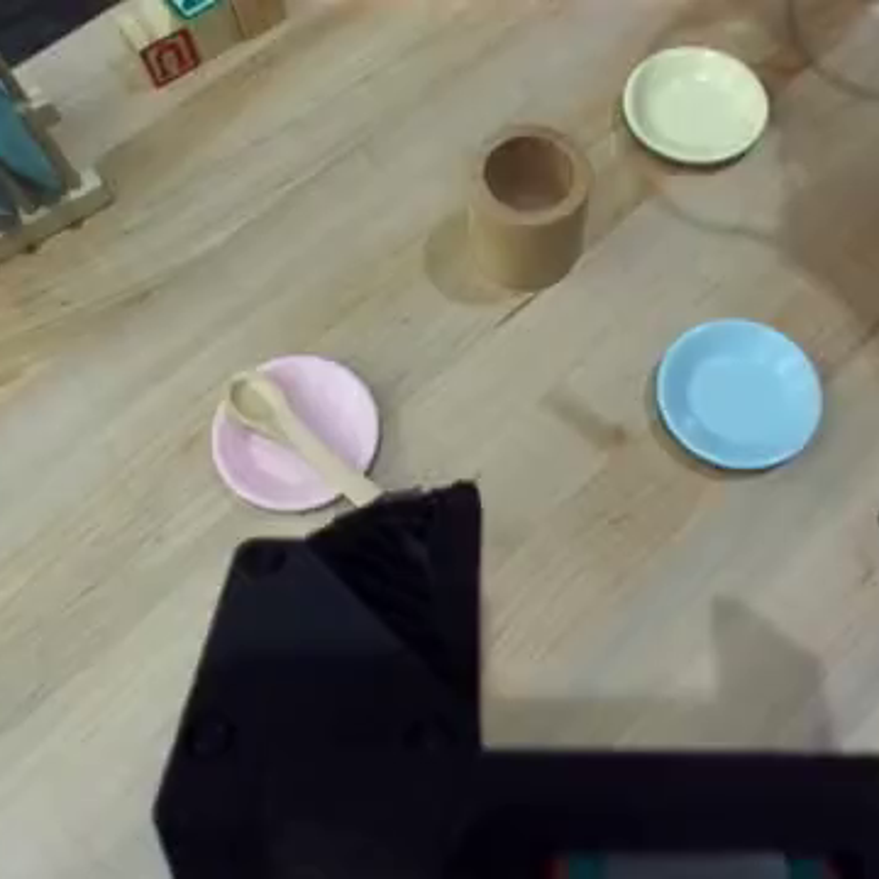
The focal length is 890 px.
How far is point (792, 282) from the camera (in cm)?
46.4
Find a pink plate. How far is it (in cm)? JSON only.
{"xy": [264, 472], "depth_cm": 42.0}
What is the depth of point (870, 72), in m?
0.512
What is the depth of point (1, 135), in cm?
40.6
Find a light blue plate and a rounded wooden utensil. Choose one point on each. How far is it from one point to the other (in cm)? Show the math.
Light blue plate: at (738, 374), depth: about 44.0 cm
Rounded wooden utensil: at (531, 184), depth: about 44.3 cm
Gap across the image: about 14.0 cm
Depth gap = 44.3 - 44.0 = 0.3 cm
Straight-line distance = sqrt(gap across the image^2 + depth gap^2) = sqrt(14.0^2 + 0.3^2) = 14.0 cm
